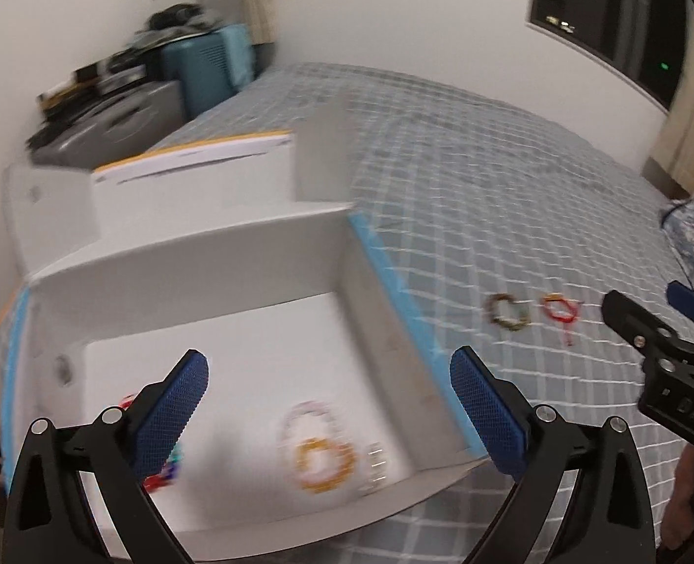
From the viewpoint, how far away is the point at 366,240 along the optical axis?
25.0cm

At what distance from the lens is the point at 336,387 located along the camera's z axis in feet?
0.938

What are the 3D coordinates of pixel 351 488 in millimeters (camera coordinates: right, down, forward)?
(7, 184, 224)

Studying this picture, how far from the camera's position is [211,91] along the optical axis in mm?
775

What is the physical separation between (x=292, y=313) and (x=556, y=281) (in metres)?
0.422

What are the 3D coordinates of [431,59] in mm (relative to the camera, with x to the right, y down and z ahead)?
(329, -821, 868)

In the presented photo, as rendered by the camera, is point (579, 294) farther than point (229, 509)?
Yes

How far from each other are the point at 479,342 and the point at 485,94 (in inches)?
41.00

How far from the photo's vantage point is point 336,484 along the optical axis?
0.739 feet

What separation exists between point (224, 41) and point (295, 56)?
347 mm

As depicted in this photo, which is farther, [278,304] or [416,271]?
[416,271]

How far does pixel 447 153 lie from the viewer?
26.92 inches

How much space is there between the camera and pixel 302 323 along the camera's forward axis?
0.327 m

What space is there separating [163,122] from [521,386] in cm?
99.5

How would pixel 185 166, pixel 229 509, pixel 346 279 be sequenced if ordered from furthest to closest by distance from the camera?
pixel 185 166
pixel 346 279
pixel 229 509

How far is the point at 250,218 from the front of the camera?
244 millimetres

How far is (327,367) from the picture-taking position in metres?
0.298

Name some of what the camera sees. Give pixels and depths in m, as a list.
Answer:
- open white box (212,268): 0.261 m
